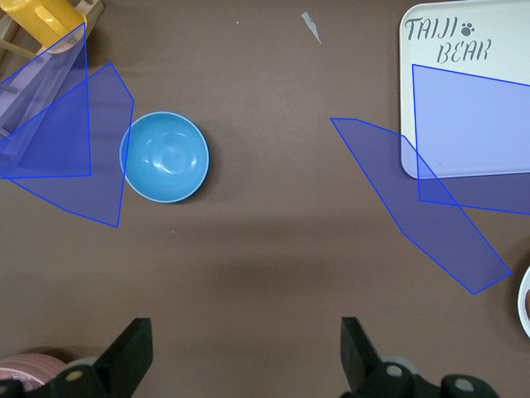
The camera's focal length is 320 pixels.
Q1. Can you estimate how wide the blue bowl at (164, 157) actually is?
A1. 0.134 meters.

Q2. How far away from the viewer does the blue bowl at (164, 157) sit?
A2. 0.514 meters.

